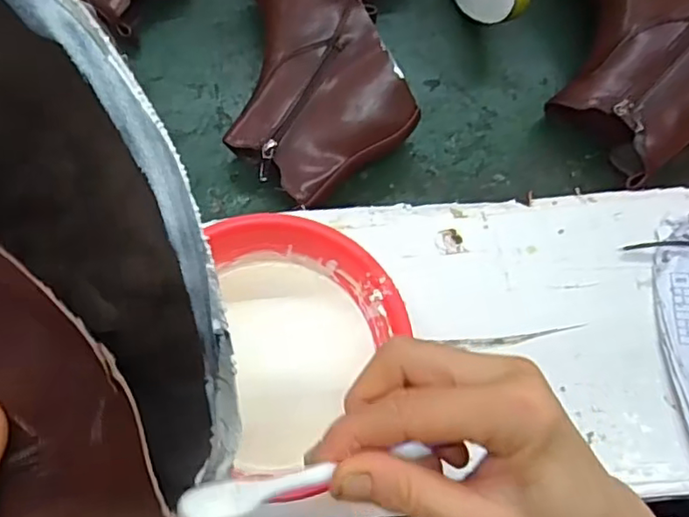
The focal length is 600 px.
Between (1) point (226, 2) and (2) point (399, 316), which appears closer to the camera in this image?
(2) point (399, 316)

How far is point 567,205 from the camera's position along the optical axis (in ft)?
1.78

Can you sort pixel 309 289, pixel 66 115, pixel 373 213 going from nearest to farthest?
pixel 66 115, pixel 309 289, pixel 373 213

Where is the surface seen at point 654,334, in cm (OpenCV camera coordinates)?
(23.6, 6.0, 50.7)

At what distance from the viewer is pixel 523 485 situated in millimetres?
242

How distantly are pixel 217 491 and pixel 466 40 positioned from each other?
0.56 meters

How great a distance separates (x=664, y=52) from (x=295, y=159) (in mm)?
335

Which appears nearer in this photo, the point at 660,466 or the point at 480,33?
the point at 660,466

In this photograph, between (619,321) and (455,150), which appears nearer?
(619,321)

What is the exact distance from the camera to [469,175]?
1.919 feet

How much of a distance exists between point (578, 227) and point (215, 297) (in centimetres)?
40.1

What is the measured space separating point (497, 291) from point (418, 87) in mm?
230

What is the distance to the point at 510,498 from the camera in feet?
0.80

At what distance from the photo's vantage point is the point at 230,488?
0.21 meters

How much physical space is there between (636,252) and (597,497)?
335mm

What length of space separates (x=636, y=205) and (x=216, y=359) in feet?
1.43

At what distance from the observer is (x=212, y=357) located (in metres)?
0.23

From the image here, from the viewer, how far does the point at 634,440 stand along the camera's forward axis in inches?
18.86

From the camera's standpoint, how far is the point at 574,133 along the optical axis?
601 mm

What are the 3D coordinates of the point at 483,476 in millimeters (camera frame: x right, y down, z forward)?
(54, 87, 250)

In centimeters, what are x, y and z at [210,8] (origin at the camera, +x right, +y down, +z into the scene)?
(-14.9, -27.3, 64.7)

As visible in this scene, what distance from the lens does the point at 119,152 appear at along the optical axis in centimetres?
18.0

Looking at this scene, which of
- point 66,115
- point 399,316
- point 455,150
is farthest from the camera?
point 455,150
